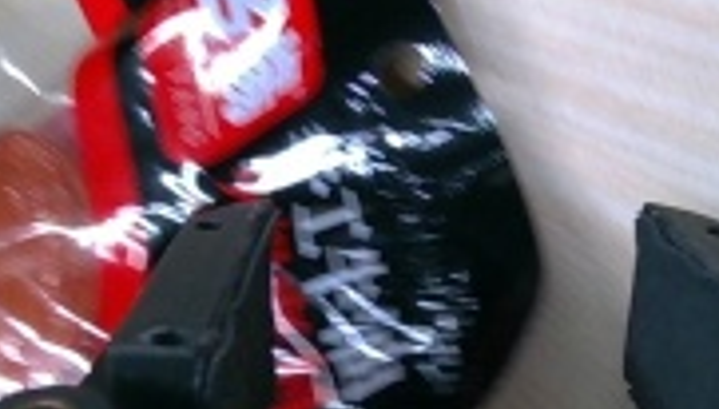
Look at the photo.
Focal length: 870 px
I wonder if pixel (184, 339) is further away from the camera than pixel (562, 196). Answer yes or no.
No.
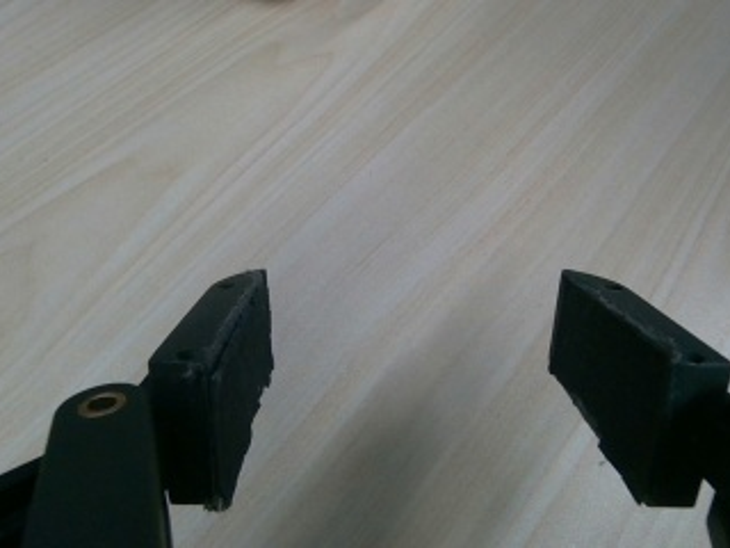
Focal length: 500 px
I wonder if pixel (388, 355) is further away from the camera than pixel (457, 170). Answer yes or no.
No.
